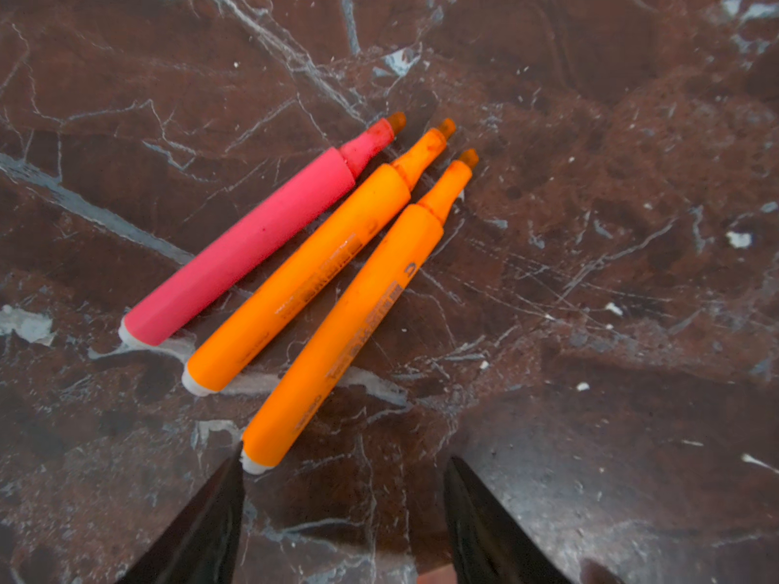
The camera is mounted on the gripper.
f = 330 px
If I'm looking through this camera, how far away is the pink pen located at (323,181)?
[1] 62 mm
[2] 112 mm
2
What is the true length of the pink pen located at (323,181), not its size in pixels?
[1] 123 mm
[2] 223 mm
1
distance from camera to the orange pen located at (287,410)?
[1] 106 mm
[2] 50 mm
[3] 24 mm
[4] 11 mm
1
